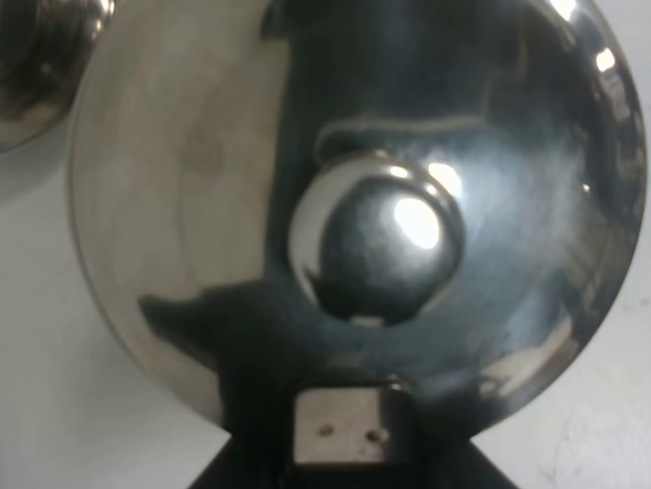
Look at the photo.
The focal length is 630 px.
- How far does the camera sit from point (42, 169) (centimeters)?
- About 20.6 centimeters
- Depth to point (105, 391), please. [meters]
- About 0.204 meters
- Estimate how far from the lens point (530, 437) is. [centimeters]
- About 19.0 centimeters
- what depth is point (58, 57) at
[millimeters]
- About 197 millimeters
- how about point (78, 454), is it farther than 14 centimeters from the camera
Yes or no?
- Yes
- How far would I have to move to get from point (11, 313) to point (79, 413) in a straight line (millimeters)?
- About 39 millimeters
